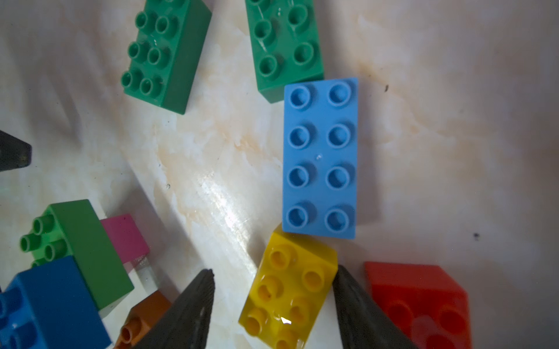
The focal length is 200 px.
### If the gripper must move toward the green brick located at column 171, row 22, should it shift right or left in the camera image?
Left

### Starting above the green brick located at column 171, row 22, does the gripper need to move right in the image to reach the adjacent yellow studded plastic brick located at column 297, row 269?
Yes

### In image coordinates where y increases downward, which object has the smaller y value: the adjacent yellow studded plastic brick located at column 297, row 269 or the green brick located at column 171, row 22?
The green brick

